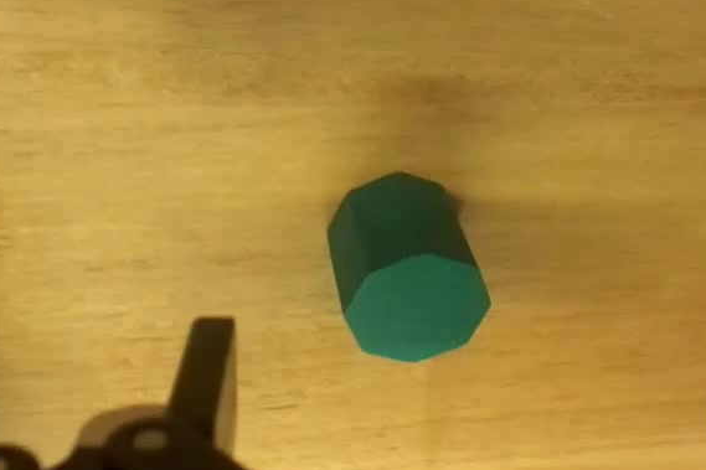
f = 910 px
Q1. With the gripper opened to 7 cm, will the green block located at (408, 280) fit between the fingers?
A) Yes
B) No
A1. A

